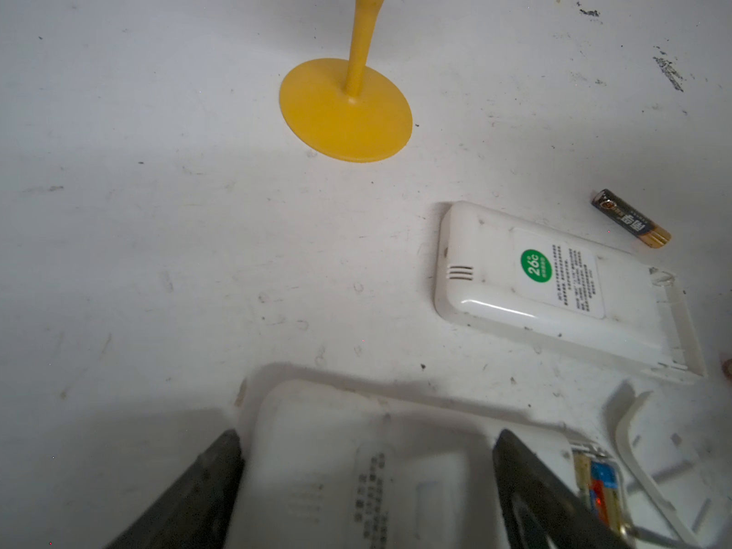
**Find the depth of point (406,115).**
Roughly 17.7 centimetres from the viewpoint.

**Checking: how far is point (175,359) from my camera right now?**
10.6 centimetres.

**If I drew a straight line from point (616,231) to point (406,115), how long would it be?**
They're about 13.8 centimetres apart.

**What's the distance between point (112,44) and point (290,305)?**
My estimate is 15.8 centimetres.

